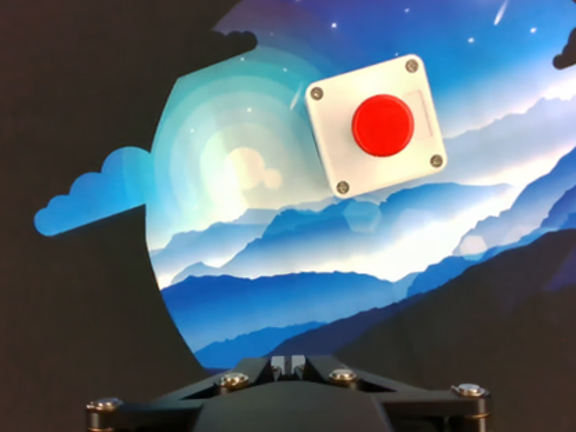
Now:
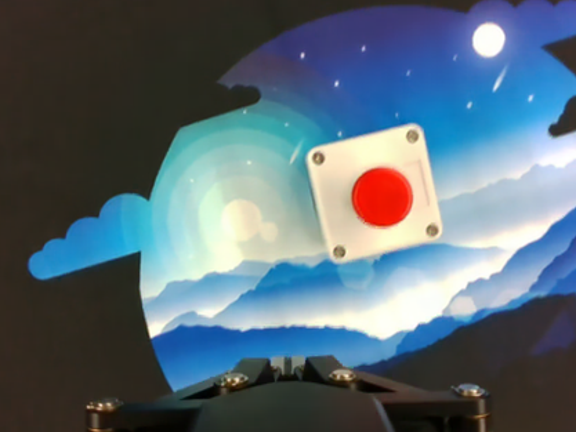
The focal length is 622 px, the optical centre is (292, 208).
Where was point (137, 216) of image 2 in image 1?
[139, 168]
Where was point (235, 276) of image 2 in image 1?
[241, 225]
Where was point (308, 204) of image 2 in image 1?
[311, 149]
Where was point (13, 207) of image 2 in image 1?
[16, 166]
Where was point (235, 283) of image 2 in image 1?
[241, 232]
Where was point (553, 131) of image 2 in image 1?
[557, 63]
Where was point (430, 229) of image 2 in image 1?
[434, 160]
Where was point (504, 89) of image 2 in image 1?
[506, 22]
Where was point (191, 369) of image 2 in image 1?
[203, 320]
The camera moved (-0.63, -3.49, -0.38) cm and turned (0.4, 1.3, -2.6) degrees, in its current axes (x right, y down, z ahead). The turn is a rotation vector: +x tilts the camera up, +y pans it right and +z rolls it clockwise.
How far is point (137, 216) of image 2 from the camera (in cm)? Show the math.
In image 1: (139, 168)
Lens distortion: small
Corrected for the turn = (139, 168) rotated by (-0.4, -1.3, 2.6) degrees = (126, 165)
Shift in y = 165 - 216 = -51 px
Pixels from centre = 165 - 208 = -43 px
Depth = (focal length * move down - pixels from centre * move ahead) / shift = (622 * (-3.49) - (-43) * (-0.38)) / (-51) = (-2170.78 - 16.34) / (-51) = -2187.12 / (-51) = 42.9 cm
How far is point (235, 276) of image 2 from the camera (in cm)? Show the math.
In image 1: (241, 225)
Lens distortion: small
Corrected for the turn = (241, 225) rotated by (-0.4, -1.3, 2.6) degrees = (226, 227)
Shift in y = 227 - 276 = -49 px
Pixels from centre = 227 - 208 = 19 px
Depth = (focal length * move down - pixels from centre * move ahead) / shift = (622 * (-3.49) - 19 * (-0.38)) / (-49) = (-2170.78 - (-7.22)) / (-49) = -2163.56 / (-49) = 44.2 cm
